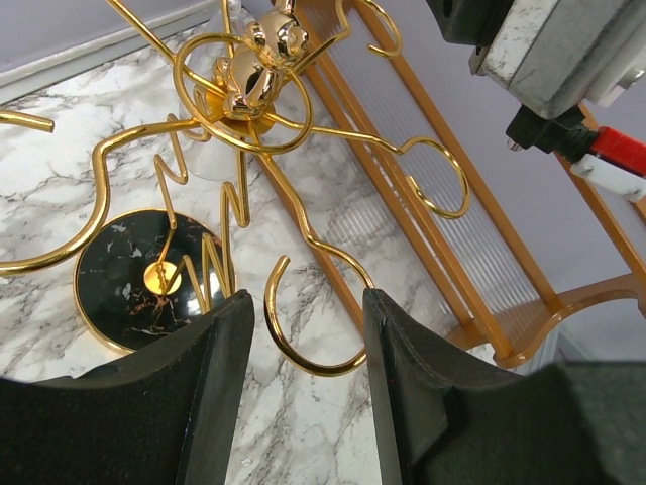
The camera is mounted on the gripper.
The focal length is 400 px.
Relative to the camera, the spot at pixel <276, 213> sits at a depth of 520 millimeters.
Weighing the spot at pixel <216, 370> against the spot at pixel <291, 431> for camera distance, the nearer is the spot at pixel <216, 370>.
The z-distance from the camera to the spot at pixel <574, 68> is 89 millimeters.
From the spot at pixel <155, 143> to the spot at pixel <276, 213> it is 167 millimeters.
